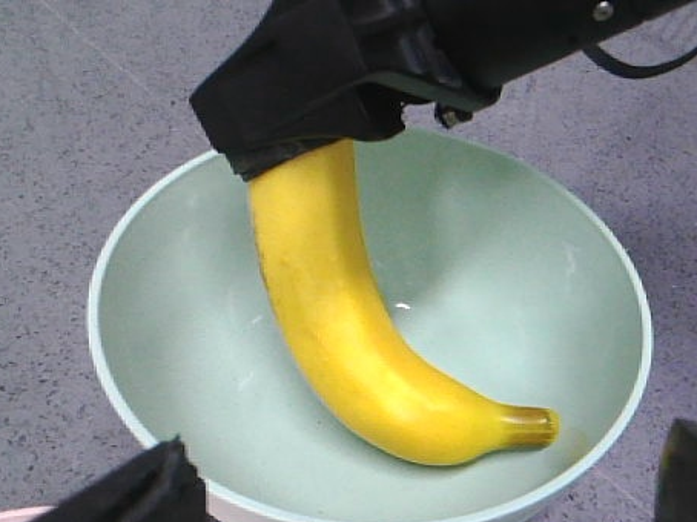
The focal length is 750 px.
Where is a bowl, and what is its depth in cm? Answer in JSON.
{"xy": [510, 287], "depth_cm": 34.3}
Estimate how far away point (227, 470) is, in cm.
28.4
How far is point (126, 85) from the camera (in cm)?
49.5
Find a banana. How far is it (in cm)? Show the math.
Position in the image: (384, 392)
Opposite edges: (264, 174), (475, 457)
Span in pixels = √((475 - 264)² + (457 - 174)²) = 353 px
True span ≈ 13.3 cm
Distance from the camera = focal length × true span / span in pixels = 750 × 13.3 / 353 = 28.3 cm
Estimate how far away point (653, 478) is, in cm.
34.3
